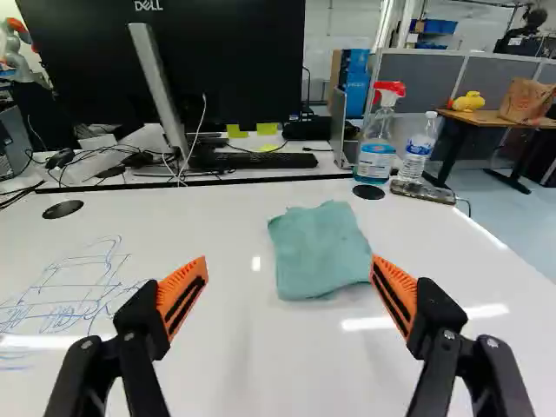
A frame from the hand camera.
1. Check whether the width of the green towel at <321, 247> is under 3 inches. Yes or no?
No
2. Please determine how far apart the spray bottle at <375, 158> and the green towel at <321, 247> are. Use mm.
358 millimeters
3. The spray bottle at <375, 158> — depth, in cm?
59.4 centimeters
